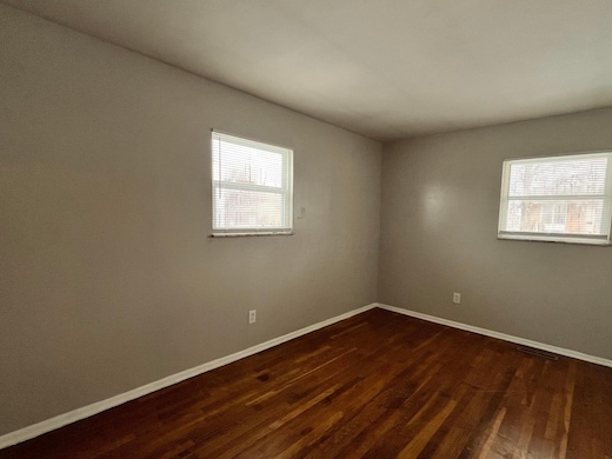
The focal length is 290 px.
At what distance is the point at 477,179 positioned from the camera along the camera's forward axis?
3543 millimetres

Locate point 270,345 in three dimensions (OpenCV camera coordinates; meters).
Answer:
(-0.37, 1.24, 3.06)

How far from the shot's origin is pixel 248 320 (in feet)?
9.44

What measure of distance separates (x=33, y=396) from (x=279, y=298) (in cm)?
196

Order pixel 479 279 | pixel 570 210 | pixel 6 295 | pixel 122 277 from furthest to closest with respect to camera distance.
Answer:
1. pixel 479 279
2. pixel 570 210
3. pixel 122 277
4. pixel 6 295

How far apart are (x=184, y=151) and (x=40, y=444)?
6.88ft

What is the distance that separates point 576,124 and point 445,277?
2099 millimetres

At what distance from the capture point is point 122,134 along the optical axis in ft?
6.92

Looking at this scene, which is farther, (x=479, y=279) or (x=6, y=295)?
(x=479, y=279)

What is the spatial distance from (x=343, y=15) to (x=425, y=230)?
117 inches

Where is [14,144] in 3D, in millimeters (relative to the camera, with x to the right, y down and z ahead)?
(-1656, -478, 1741)

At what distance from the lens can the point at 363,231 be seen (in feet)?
13.9

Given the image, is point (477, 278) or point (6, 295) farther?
point (477, 278)

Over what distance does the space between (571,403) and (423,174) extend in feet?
9.34

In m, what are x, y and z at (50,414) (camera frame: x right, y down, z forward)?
(-1.60, 1.17, 1.83)

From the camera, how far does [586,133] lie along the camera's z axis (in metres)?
2.85

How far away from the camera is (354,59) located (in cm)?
215

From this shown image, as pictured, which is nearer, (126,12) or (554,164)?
(126,12)

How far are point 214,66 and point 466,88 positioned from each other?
209cm

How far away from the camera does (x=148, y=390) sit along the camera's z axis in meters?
2.23

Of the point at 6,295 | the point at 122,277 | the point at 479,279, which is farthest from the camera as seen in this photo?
the point at 479,279

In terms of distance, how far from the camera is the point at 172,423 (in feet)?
6.20

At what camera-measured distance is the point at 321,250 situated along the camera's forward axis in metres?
3.64
